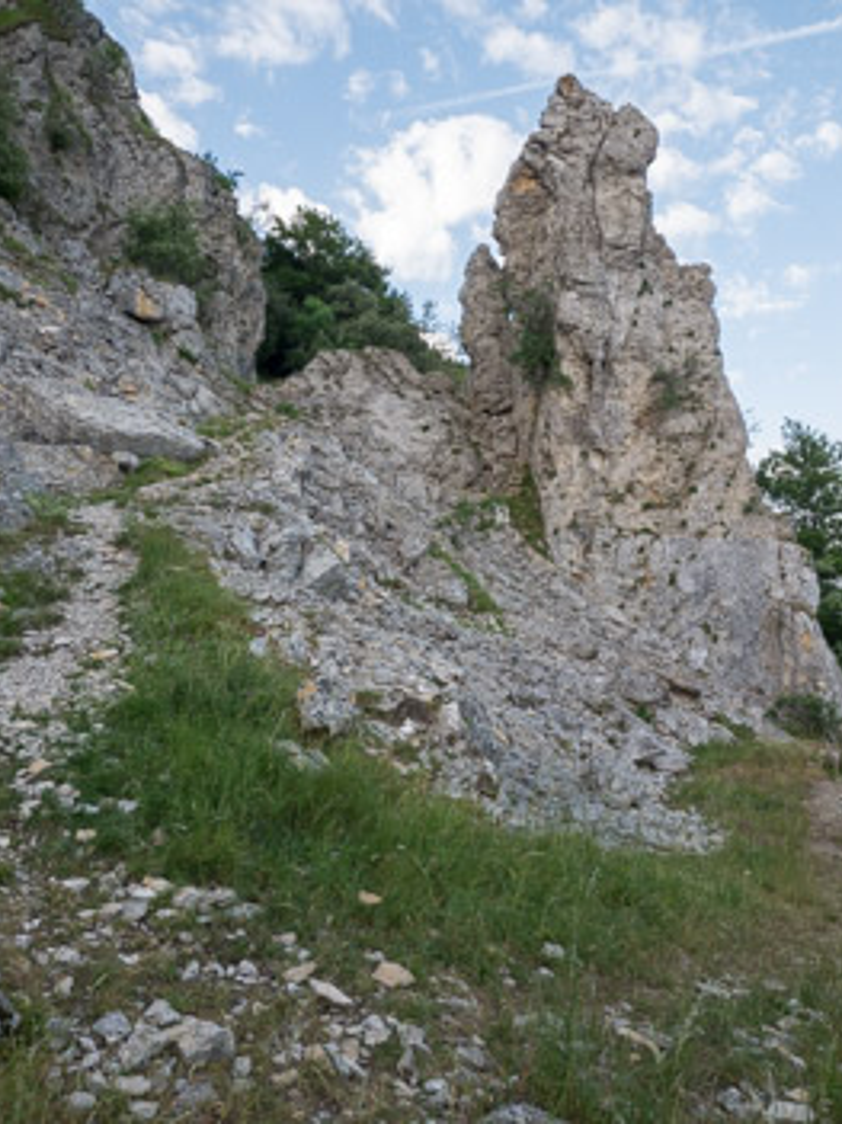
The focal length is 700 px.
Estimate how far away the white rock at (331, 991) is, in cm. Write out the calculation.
Edges: (308, 981), (352, 1006)
Actual size: about 28.8 cm
Size in pixels = sqrt((352 - 308)^2 + (1006 - 981)^2) = 51 px
Depth = focal length * actual size / size in pixels = 700 * 28.8 / 51 = 395.3 cm
